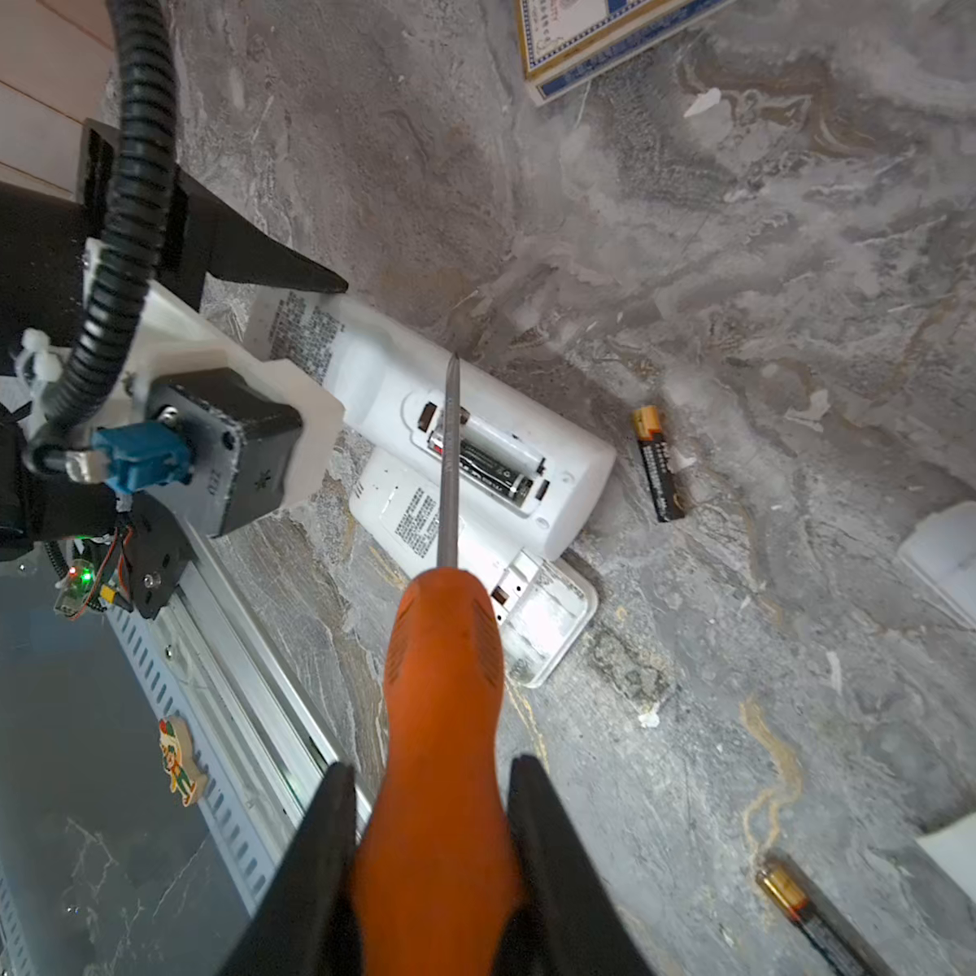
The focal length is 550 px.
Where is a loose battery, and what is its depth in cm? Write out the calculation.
Location: (659, 462)
Edges: (642, 407), (671, 520)
Size in pixels = √((671 - 642)² + (520 - 407)²) = 117 px
Real size ≈ 4.3 cm
Distance from the camera = focal length × real size / size in pixels = 550 × 4.3 / 117 = 20.2 cm
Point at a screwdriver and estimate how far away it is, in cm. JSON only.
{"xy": [439, 718], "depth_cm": 8.2}
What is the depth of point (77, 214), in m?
0.177
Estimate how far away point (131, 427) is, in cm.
12.8
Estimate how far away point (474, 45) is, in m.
0.267
